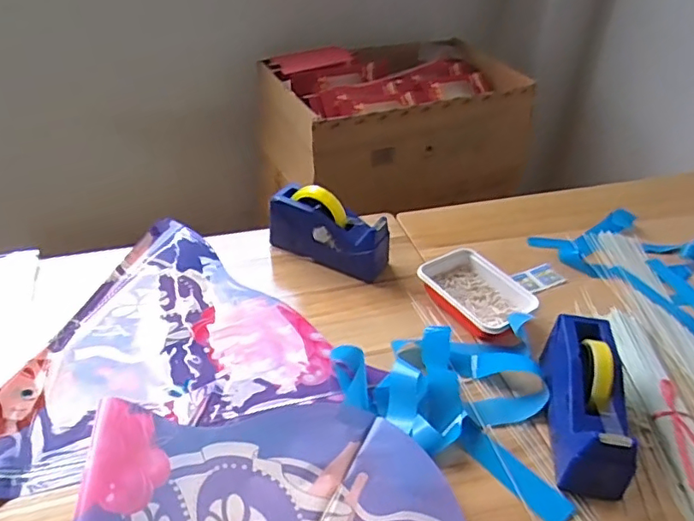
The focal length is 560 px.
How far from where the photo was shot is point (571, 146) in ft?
6.103

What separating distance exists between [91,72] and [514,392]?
54.55 inches

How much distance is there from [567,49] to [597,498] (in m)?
1.436

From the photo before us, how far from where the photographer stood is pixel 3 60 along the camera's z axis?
1.428 m

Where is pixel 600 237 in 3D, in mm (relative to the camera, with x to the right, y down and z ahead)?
(484, -43, 1078)

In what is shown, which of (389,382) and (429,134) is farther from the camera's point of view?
(429,134)

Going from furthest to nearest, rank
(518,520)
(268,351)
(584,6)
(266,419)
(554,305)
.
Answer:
(584,6) → (554,305) → (268,351) → (266,419) → (518,520)

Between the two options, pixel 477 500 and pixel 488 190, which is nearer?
pixel 477 500

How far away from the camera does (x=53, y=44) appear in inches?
57.64

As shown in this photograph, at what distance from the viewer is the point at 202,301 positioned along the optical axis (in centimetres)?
86.1

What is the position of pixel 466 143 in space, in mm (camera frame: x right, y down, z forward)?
(292, -285, 1369)

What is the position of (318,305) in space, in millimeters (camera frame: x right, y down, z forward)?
(-44, 71, 879)

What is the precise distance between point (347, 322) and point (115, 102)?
3.677ft

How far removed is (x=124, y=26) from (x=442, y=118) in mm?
901

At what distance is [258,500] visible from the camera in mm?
615

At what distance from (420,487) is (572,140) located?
152.9 cm

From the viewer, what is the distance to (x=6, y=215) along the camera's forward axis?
1.529 m

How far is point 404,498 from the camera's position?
619 millimetres

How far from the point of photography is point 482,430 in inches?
27.63

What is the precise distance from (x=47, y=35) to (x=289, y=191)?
0.971m

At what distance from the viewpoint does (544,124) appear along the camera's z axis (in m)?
1.878

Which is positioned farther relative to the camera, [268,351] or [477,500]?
[268,351]

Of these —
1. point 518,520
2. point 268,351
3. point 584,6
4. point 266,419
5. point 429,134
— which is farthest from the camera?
point 584,6
